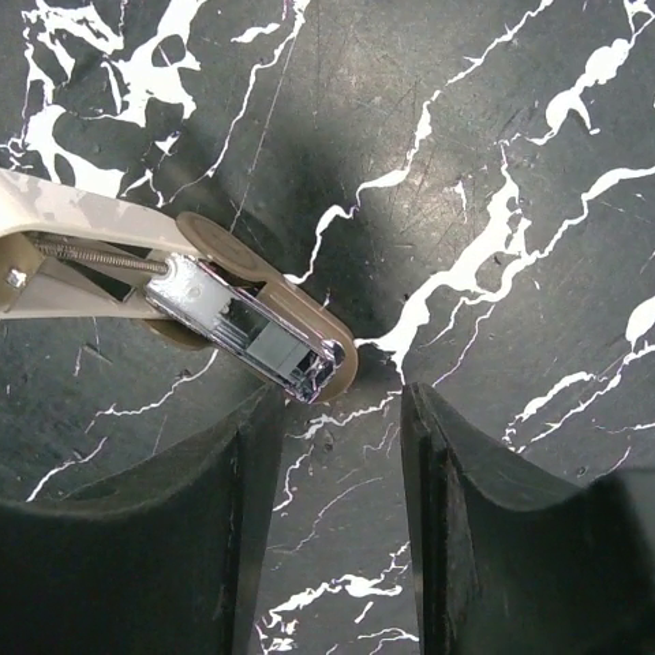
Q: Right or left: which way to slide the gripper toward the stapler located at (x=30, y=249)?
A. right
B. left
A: B.
